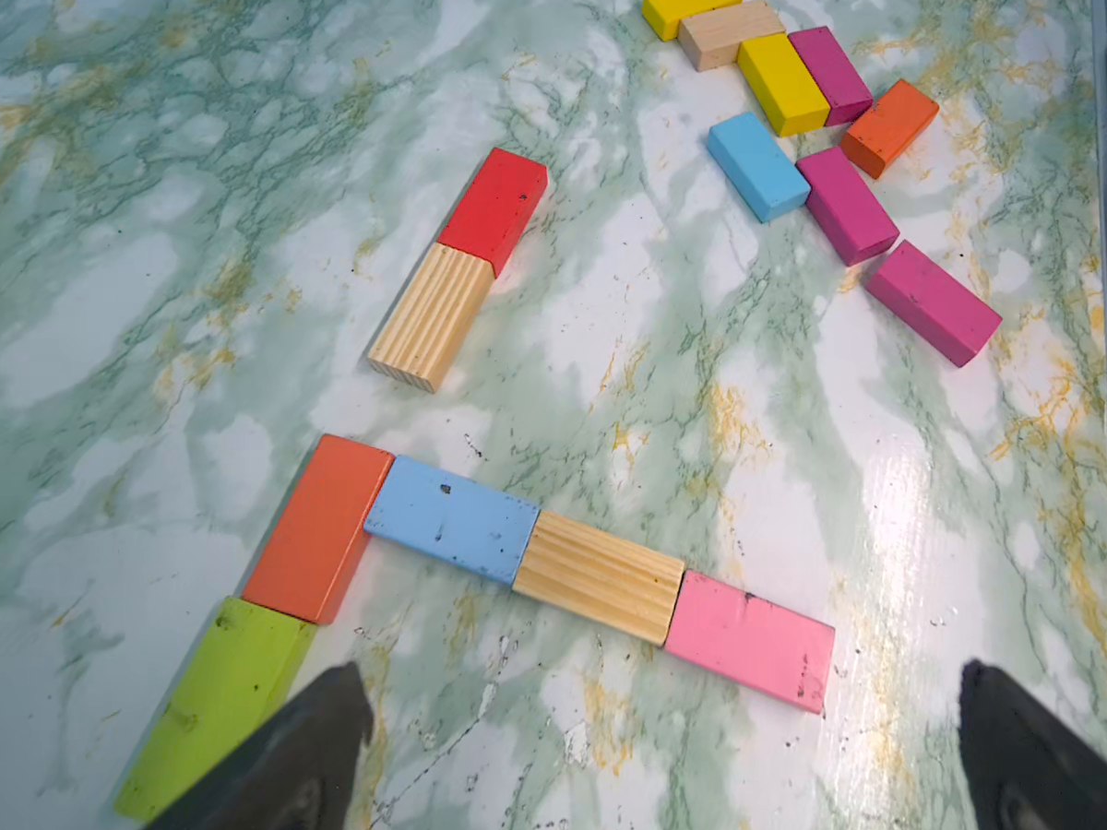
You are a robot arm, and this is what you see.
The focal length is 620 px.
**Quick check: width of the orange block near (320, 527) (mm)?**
34 millimeters

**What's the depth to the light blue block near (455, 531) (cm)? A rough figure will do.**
23 centimeters

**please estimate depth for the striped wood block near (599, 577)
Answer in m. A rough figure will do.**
0.23 meters

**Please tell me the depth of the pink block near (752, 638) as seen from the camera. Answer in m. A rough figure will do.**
0.23 meters

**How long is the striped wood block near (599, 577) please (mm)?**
60 millimeters

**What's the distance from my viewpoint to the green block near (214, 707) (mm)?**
202 millimeters

